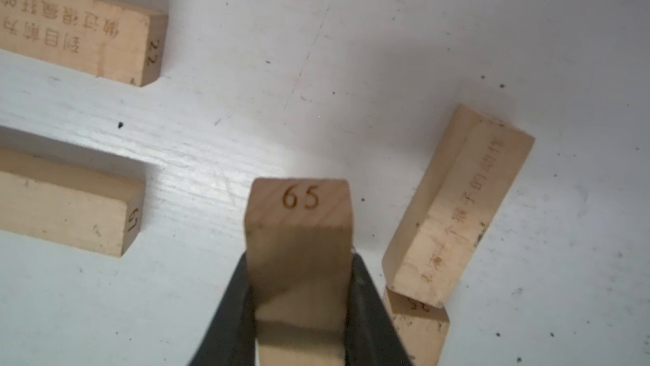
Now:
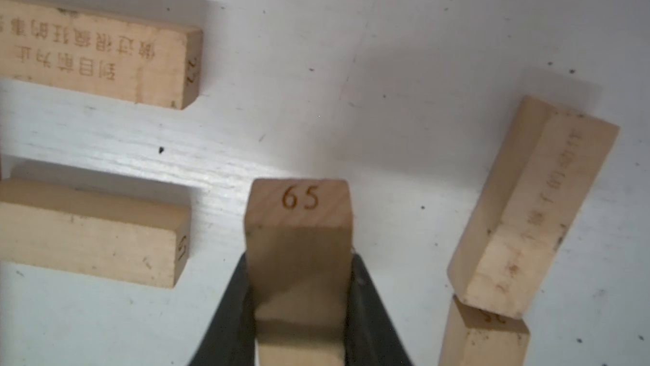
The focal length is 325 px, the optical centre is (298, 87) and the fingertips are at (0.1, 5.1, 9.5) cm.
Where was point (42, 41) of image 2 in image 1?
[10, 9]
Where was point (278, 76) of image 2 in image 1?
[236, 65]
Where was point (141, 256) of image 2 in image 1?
[92, 224]
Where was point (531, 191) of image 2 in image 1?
[456, 190]
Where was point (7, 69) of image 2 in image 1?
out of view
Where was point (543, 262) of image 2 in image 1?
[463, 256]
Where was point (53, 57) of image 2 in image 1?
[20, 25]
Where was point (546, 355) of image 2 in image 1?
[468, 346]
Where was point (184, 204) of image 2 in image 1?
[138, 179]
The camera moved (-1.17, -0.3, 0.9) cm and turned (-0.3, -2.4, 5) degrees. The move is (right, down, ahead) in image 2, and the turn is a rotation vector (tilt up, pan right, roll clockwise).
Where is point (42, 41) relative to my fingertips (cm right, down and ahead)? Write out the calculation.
Same point in image 1: (10, 9)
Lens distortion: small
Corrected for the turn = (10, 9) rotated by (0.3, 2.4, -5) degrees = (28, 34)
Disparity in x = 28 - 42 = -14 px
Pixels from centre = 28 - 298 = -270 px
Depth = (focal length * move right - pixels from centre * move ahead) / disparity = (325 * (-1.17) - (-270) * 0.9) / (-14) = (-380.25 - (-243)) / (-14) = -137.25 / (-14) = 9.8 cm
Right of the camera = (x - centre x) * depth / focal length = (42 - 298) * 9.8 / 325 = -7.7 cm
Down from the camera = (y - centre y) * depth / focal length = (41 - 87) * 9.8 / 325 = -1.4 cm
From the fingertips = (right, down, depth) - fingertips = (-7.7, -1.4, 9.8) - (0.1, 5.1, 9.5) = (-7.8, -6.5, 0.3) cm
Between the fingers? no
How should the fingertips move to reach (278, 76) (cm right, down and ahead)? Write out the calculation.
Same point in image 1: (236, 65)
Lens distortion: small
Corrected for the turn = (236, 65) rotated by (0.3, 2.4, -5) degrees = (248, 68)
Disparity in x = 248 - 278 = -30 px
Pixels from centre = 248 - 298 = -50 px
Depth = (focal length * move right - pixels from centre * move ahead) / disparity = (325 * (-1.17) - (-50) * 0.9) / (-30) = (-380.25 - (-45)) / (-30) = -335.25 / (-30) = 11.2 cm
Right of the camera = (x - centre x) * depth / focal length = (278 - 298) * 11.2 / 325 = -0.7 cm
Down from the camera = (y - centre y) * depth / focal length = (76 - 87) * 11.2 / 325 = -0.4 cm
From the fingertips = (right, down, depth) - fingertips = (-0.7, -0.4, 11.2) - (0.1, 5.1, 9.5) = (-0.8, -5.5, 1.7) cm
Between the fingers? no
